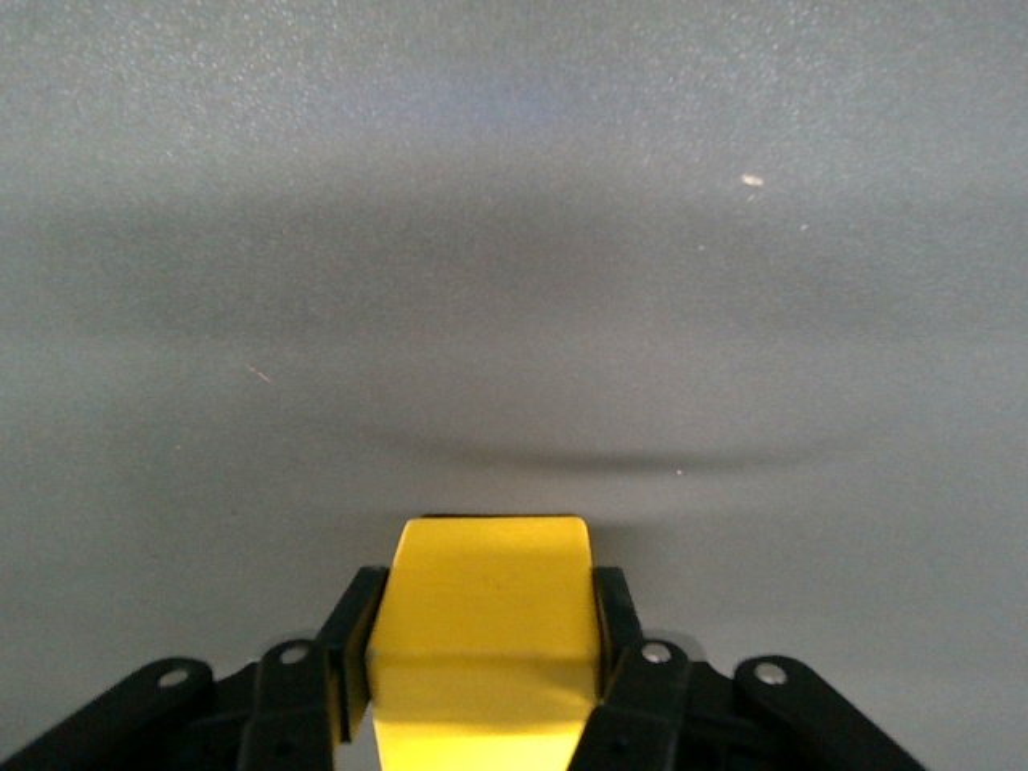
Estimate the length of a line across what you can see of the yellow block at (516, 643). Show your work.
True size ≈ 4.8 cm
Edge pixels: (370, 643), (598, 643)
Size in pixels = 598 − 370 = 228 px
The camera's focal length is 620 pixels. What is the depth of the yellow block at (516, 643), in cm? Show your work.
Distance = focal length × true size / size in pixels = 620 × 4.8 / 228 = 13.1 cm
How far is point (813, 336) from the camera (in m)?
0.152
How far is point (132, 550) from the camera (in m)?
0.175
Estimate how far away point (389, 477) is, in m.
0.166
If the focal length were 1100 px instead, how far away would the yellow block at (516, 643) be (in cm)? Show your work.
Distance = focal length × true size / size in pixels = 1100 × 4.8 / 228 = 23.2 cm
